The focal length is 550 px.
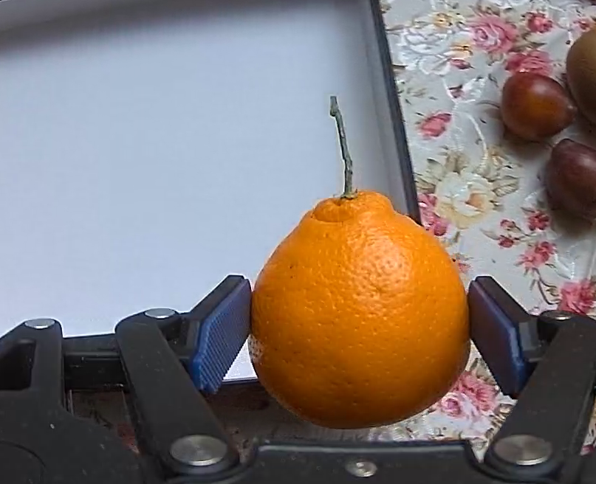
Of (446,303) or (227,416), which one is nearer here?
(446,303)

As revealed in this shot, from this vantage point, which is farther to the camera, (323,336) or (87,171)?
(87,171)

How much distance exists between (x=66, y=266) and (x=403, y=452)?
23.3 centimetres

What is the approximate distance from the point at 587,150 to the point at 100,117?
0.806 feet

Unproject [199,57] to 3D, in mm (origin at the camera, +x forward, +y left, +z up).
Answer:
(274, 53, 95)

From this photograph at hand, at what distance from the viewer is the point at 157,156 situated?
0.873 ft

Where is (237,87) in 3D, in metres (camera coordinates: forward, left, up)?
(0.271, 0.032, 0.077)

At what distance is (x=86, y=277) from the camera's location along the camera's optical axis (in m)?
0.26

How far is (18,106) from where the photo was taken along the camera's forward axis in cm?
27.4

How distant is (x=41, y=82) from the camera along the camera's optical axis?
0.903ft

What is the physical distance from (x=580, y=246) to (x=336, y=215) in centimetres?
17.4

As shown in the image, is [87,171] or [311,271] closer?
[311,271]

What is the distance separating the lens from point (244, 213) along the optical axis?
0.26 metres

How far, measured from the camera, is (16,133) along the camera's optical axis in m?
0.27

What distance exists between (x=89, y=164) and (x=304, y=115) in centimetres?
11.3

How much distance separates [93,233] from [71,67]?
0.310 feet

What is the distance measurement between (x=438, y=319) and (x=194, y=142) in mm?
177

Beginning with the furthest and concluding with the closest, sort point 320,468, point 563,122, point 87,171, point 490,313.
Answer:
point 87,171, point 563,122, point 490,313, point 320,468

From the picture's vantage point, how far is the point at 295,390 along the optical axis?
0.13 meters

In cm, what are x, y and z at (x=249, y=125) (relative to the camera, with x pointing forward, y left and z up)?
(26.7, 2.4, 5.7)

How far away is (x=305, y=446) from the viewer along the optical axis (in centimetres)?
6.6

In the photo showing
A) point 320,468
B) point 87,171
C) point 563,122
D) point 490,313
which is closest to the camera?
point 320,468

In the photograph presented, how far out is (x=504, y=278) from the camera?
0.25m
